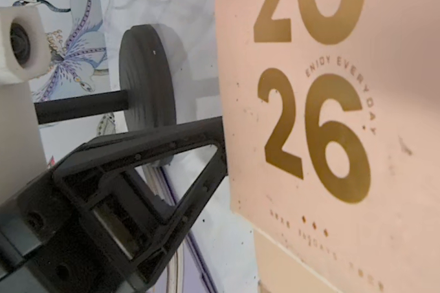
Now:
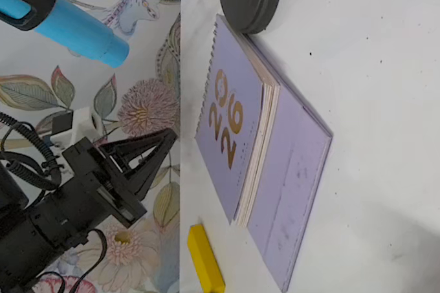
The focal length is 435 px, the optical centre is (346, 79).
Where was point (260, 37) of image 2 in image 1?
[167, 171]
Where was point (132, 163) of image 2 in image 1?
hidden
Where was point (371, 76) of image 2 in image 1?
[249, 287]
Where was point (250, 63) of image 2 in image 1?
hidden
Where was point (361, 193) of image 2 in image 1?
out of view
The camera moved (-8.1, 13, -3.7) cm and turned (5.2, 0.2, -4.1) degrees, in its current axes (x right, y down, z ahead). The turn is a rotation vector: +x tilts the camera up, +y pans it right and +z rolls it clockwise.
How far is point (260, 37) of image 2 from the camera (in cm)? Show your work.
In image 1: (167, 171)
Lens distortion: small, but non-square pixels can throw off triangulation
Depth by eye ≈ 39.9 cm
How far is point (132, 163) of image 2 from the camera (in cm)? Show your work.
In image 1: hidden, so can't triangulate
Depth by eye ≈ 51.3 cm
